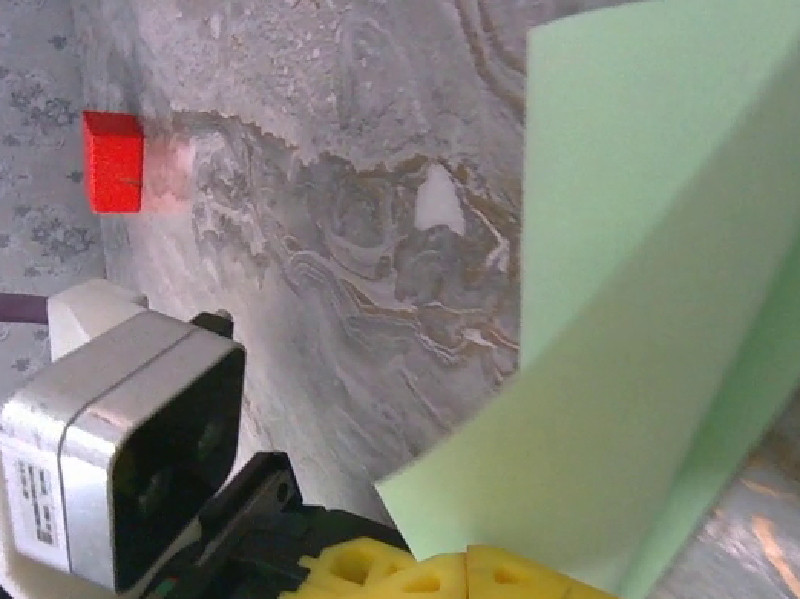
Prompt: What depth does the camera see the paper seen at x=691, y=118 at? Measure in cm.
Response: 9.9 cm

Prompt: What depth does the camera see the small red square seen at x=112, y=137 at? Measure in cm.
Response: 37.7 cm

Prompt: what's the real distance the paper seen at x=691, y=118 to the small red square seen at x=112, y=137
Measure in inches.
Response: 15.5 in

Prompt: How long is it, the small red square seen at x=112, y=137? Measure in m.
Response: 0.064 m

